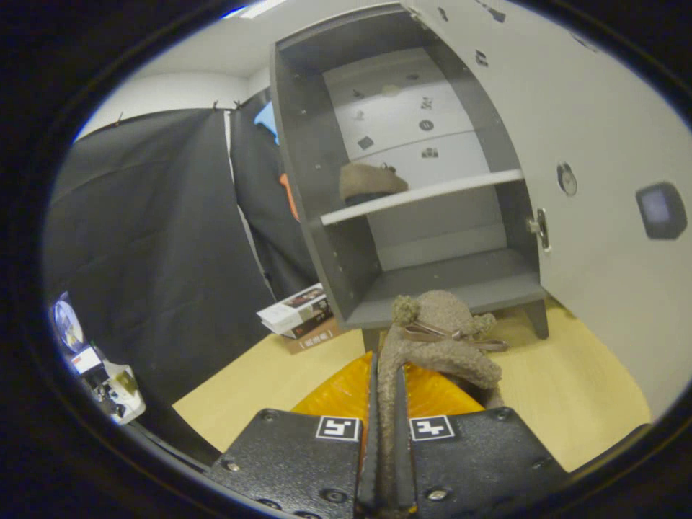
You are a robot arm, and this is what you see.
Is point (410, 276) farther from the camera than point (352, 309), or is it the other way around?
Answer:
point (410, 276)
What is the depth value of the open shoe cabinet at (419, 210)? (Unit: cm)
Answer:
52 cm
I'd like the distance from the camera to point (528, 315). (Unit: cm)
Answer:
36 cm
